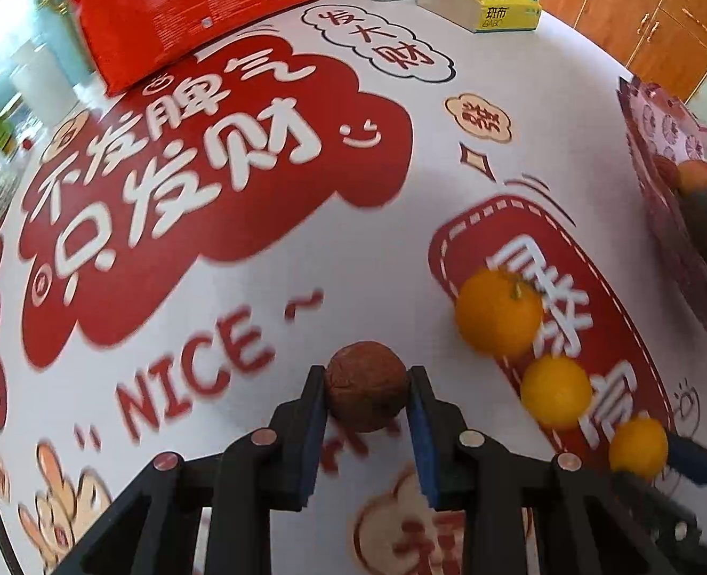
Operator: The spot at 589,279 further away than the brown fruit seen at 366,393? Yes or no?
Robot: yes
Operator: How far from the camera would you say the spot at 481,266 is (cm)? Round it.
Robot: It's about 16 cm away.
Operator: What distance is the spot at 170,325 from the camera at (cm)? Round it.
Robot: Roughly 15 cm.
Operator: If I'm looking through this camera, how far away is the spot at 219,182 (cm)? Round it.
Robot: About 18 cm.
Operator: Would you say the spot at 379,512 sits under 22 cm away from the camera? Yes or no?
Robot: yes
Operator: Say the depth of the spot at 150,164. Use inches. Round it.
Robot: Roughly 7 in.
